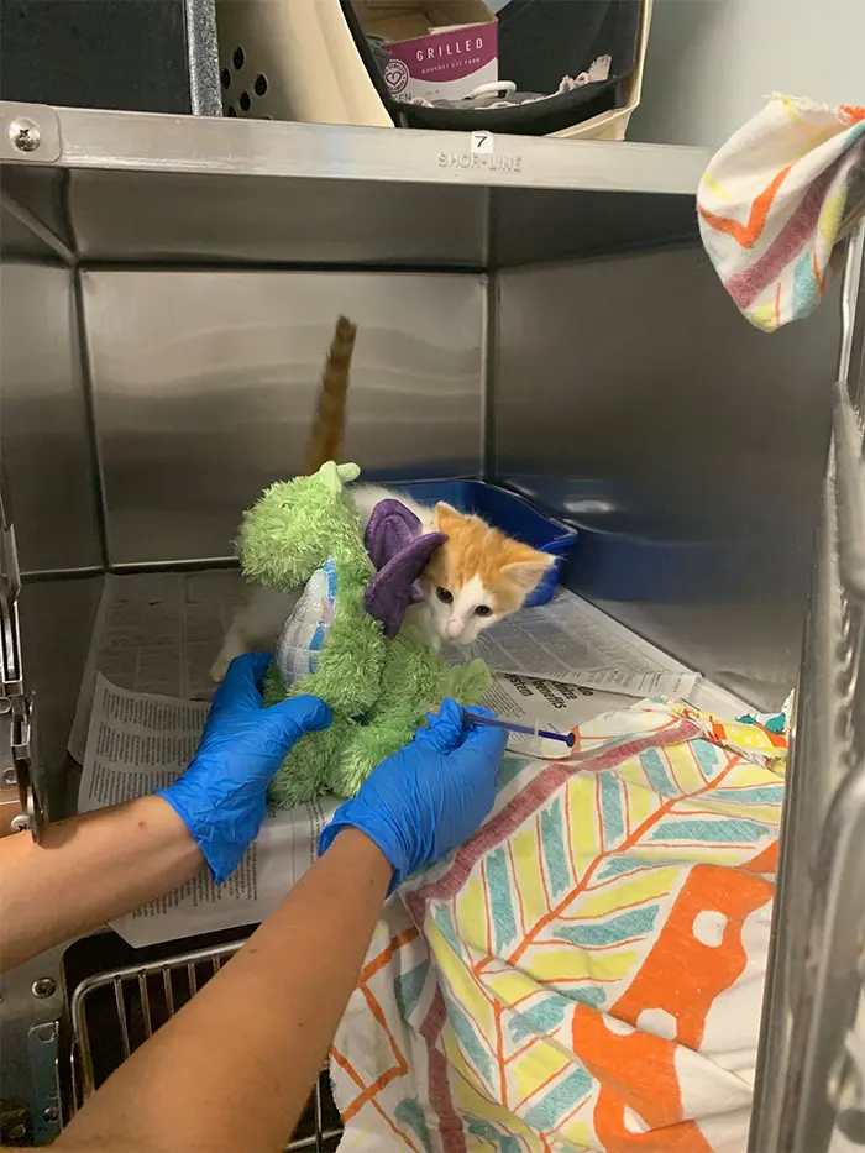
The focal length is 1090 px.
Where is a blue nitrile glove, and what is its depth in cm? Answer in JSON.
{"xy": [240, 761], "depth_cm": 71.6}
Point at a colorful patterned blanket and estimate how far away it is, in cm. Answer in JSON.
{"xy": [580, 954], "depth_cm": 65.7}
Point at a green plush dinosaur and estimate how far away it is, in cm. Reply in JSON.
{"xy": [351, 641], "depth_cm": 78.3}
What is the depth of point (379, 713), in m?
0.825
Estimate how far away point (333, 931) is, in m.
0.608
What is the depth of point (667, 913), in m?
0.660
